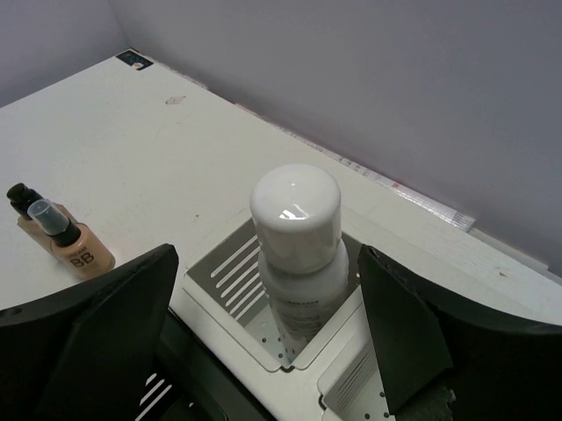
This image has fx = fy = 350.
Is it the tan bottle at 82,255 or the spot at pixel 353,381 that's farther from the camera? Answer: tan bottle at 82,255
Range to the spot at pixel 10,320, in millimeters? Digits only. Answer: 69
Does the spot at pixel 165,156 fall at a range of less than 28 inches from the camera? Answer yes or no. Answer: Yes
